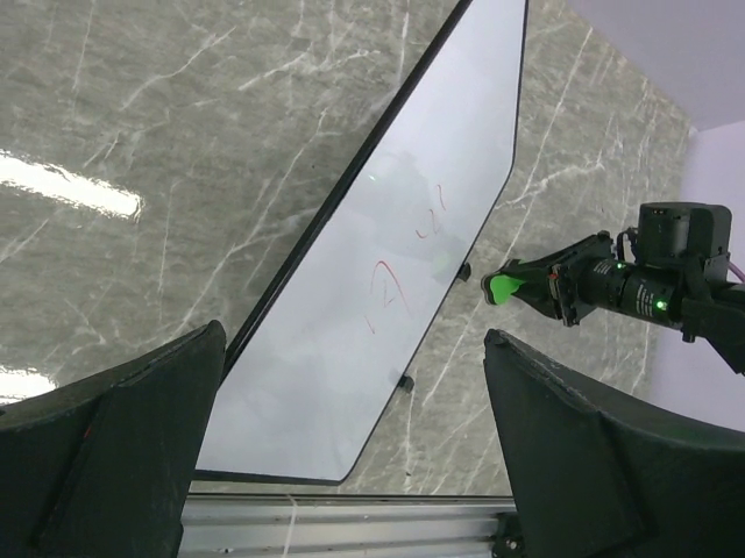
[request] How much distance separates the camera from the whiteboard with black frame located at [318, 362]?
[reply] ~29.3 cm
